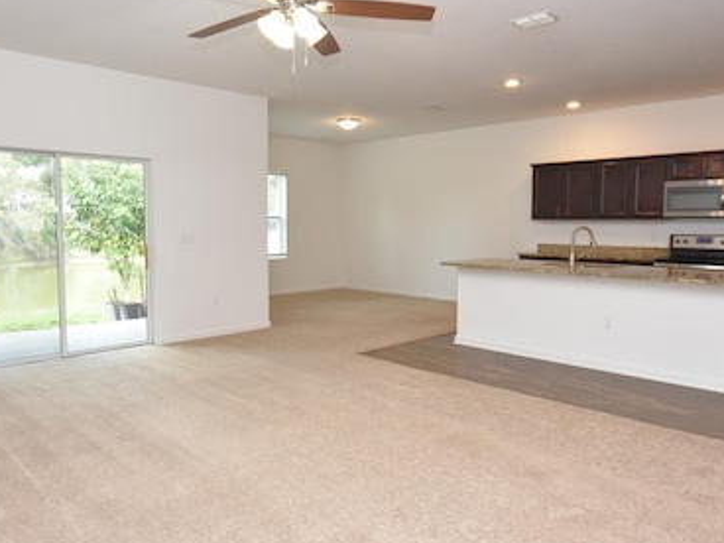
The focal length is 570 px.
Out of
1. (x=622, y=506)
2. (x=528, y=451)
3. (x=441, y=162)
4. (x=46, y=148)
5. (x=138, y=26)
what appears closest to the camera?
(x=622, y=506)

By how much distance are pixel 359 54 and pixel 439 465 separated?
3.43 metres

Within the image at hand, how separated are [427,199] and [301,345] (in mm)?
4373

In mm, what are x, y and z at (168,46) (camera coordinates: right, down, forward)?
(-1615, -1878, 4725)

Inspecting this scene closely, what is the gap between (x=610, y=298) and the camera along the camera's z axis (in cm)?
511

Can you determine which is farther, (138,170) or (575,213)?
(575,213)

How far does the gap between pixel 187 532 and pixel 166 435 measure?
117 centimetres

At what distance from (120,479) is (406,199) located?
7.53 metres

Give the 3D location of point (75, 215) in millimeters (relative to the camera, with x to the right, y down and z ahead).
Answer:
(-2787, -546, 5515)

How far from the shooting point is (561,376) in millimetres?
4931

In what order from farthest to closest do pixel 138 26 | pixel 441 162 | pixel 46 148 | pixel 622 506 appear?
pixel 441 162 → pixel 46 148 → pixel 138 26 → pixel 622 506

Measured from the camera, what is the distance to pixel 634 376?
4.94m

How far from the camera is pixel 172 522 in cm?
256

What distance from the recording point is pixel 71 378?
4.80m

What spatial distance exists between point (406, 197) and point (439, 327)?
340 cm

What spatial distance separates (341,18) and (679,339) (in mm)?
3684

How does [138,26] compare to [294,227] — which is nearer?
[138,26]

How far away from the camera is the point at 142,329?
6113 millimetres

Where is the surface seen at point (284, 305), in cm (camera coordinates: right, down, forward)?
(-119, 53, 872)

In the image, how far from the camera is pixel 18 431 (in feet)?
11.8

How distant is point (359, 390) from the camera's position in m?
4.46

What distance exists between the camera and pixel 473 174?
8.88 m

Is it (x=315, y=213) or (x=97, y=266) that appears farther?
(x=315, y=213)
